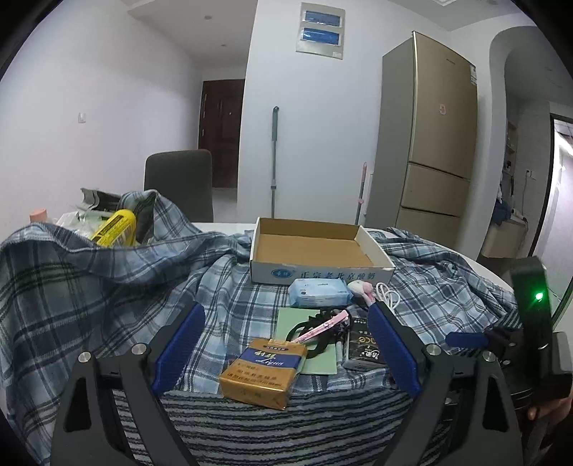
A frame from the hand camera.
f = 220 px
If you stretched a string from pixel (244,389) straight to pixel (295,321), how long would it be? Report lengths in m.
About 0.13 metres
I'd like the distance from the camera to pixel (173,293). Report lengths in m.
About 0.27 metres
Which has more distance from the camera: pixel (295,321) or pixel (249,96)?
Pixel (249,96)
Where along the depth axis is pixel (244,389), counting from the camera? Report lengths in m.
About 0.13 metres
